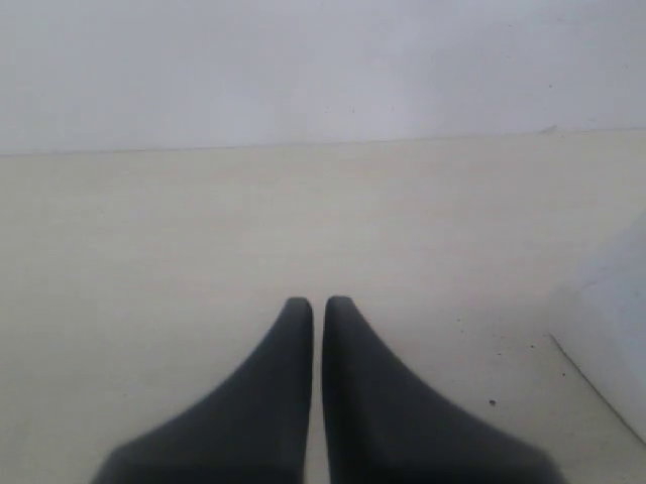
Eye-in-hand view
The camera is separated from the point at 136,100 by 0.62 m.
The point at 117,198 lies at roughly 0.56 m from the camera.
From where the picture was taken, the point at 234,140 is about 0.66 m away.
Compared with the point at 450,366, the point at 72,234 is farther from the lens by 0.18 m.
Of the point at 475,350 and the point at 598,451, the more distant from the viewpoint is the point at 475,350.
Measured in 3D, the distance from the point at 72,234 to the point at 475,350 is 0.39 m.
